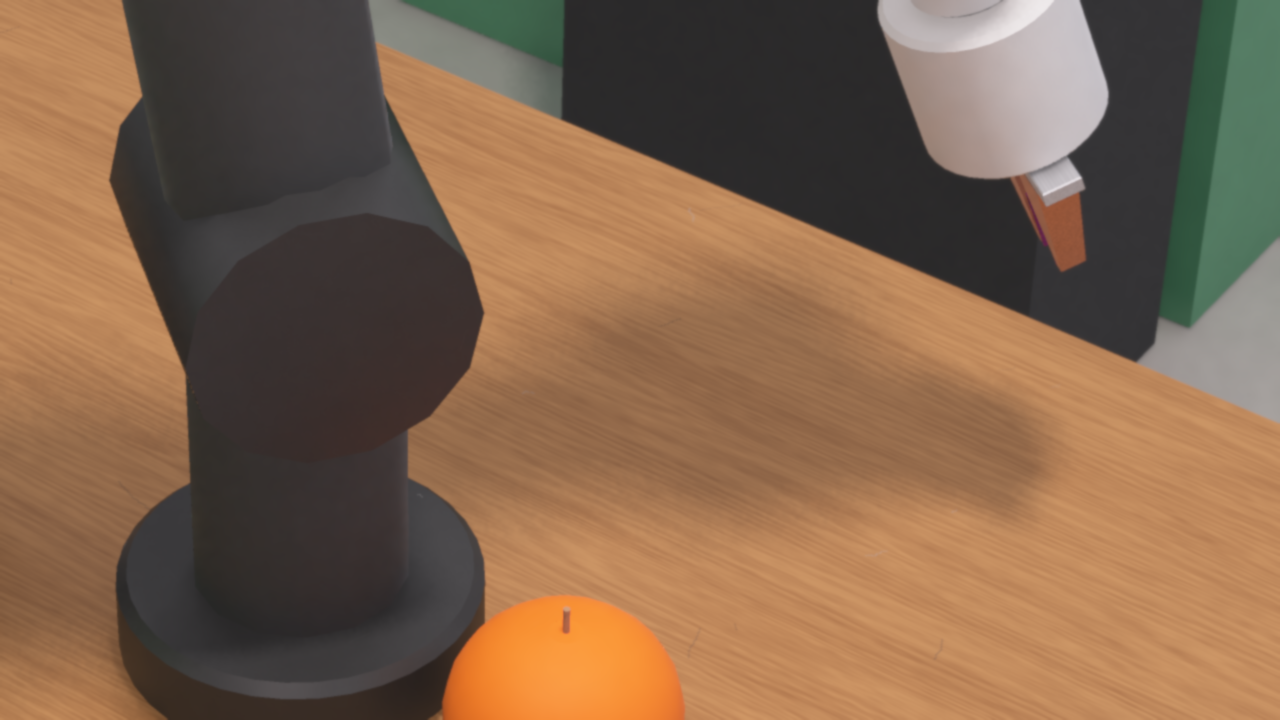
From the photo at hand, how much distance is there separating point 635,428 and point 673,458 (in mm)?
23

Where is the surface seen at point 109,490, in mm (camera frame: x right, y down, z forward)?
(-201, 50, 1557)

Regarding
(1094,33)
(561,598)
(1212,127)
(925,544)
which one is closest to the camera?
(561,598)

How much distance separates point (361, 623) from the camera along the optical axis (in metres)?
1.45

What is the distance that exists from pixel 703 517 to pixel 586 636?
178 mm

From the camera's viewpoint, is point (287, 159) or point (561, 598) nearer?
point (287, 159)

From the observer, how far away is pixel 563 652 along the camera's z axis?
138.1 centimetres

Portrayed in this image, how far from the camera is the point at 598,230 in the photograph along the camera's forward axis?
1699 millimetres

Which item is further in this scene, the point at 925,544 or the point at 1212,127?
the point at 1212,127

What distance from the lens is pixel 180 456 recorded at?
1.57 metres

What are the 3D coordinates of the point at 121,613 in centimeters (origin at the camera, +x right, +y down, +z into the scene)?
(-18.4, 9.0, 145.7)

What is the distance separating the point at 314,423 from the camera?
4.473 ft

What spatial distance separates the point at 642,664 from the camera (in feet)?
4.55

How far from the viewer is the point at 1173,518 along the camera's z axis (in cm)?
156.5

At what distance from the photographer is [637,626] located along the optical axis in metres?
1.40

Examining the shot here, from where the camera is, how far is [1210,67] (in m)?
3.06

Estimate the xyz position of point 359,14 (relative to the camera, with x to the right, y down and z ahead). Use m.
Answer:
(-0.090, -0.110, 1.311)

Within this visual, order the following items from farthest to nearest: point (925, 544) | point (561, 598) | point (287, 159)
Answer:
point (925, 544), point (561, 598), point (287, 159)

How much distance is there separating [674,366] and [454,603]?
204mm

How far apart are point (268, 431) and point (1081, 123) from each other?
306 millimetres

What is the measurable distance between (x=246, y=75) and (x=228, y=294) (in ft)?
0.24

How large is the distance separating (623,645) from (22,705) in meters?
0.23
